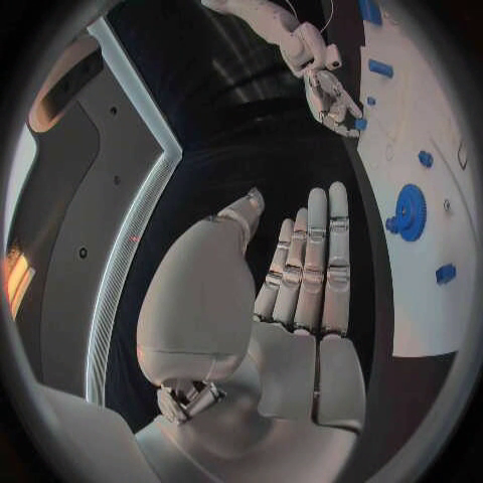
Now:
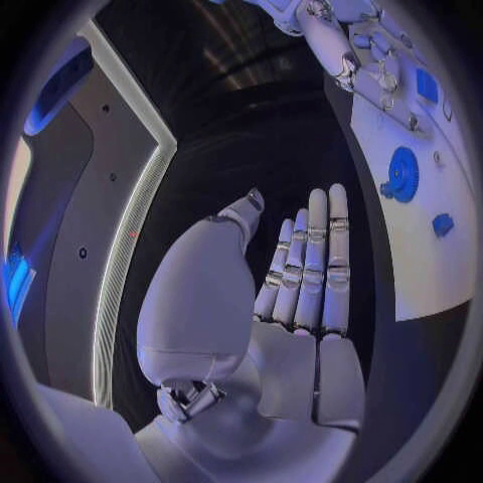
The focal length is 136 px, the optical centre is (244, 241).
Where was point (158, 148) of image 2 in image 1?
[163, 155]
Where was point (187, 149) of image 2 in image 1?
[192, 158]
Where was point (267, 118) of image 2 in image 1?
[272, 133]
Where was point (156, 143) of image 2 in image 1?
[161, 150]
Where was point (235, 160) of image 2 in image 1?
[240, 174]
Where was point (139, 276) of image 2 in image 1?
[138, 281]
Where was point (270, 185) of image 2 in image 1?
[273, 203]
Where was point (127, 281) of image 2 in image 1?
[126, 285]
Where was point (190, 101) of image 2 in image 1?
[197, 110]
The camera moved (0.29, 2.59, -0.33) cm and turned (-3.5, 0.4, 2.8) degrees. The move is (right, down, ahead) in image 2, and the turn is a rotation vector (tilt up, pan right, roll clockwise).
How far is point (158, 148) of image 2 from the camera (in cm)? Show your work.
Same point in image 1: (163, 155)
Lens distortion: too large to triangulate
Depth by eye ≈ 125.1 cm
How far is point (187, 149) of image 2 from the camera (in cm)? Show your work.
Same point in image 1: (192, 158)
Lens distortion: too large to triangulate
Depth by eye ≈ 125.8 cm
